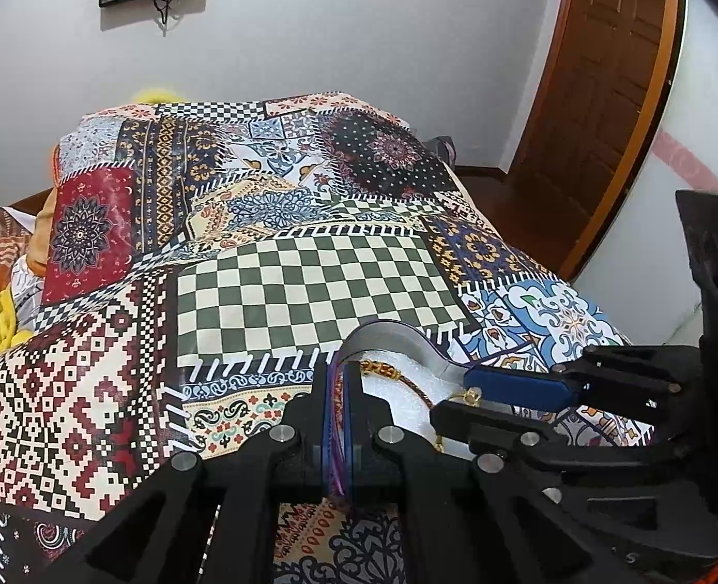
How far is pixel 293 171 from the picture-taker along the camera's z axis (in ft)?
1.62

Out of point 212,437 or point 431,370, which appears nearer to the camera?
point 212,437

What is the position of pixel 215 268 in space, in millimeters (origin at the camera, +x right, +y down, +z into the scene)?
(-97, -16, 200)

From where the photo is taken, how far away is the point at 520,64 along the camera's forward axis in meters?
1.39

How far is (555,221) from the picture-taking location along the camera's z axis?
1.65m

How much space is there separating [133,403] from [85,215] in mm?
373

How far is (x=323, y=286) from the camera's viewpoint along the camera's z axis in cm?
22.0

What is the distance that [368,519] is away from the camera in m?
0.12

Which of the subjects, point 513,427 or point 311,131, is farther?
point 311,131

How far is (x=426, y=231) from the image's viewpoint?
0.993 ft

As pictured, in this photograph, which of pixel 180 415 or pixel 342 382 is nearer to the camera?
pixel 342 382

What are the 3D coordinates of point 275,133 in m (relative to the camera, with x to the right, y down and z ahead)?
(-0.166, -0.323, 0.572)

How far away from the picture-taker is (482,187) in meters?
1.89

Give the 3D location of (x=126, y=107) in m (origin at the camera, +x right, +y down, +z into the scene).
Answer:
(-0.475, -0.388, 0.443)

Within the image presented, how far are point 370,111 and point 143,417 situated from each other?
70.0 centimetres

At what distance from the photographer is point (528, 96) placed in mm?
1553

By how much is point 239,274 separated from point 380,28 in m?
1.43

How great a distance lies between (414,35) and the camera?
111.2 centimetres

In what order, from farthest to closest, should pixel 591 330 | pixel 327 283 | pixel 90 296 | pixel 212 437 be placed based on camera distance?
1. pixel 90 296
2. pixel 591 330
3. pixel 327 283
4. pixel 212 437

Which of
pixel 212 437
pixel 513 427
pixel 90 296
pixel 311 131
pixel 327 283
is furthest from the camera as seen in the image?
pixel 311 131

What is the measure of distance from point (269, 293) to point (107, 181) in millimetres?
382

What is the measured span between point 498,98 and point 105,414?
214.5 cm

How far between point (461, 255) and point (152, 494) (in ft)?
0.97
